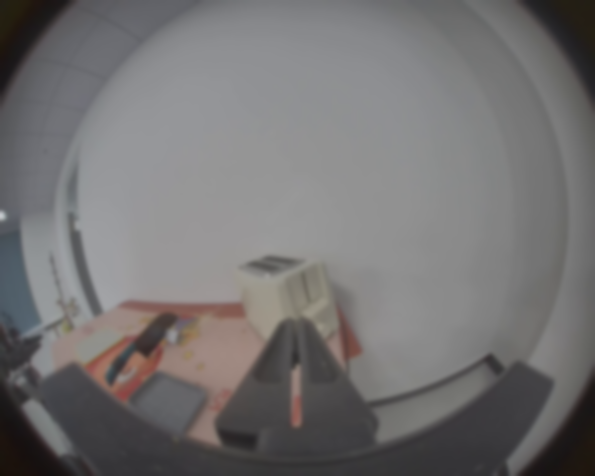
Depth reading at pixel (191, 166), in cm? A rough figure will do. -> I'd say 48 centimeters.
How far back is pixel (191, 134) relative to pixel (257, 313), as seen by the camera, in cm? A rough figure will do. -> Roughly 15 centimeters farther from the camera.
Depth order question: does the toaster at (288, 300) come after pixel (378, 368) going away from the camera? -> No
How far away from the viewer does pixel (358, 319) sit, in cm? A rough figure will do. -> The camera is 47 centimeters from pixel (358, 319).
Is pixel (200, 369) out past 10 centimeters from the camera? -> Yes
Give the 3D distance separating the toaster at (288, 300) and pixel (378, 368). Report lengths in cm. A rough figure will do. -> Roughly 61 centimeters.
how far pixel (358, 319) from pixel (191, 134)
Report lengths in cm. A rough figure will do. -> Looks like 86 centimeters.
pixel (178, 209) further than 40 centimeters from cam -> Yes
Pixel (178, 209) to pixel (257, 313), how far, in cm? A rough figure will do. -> Approximately 49 centimeters.
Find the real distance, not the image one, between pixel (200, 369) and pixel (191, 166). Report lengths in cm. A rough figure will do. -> I get 60 centimeters.
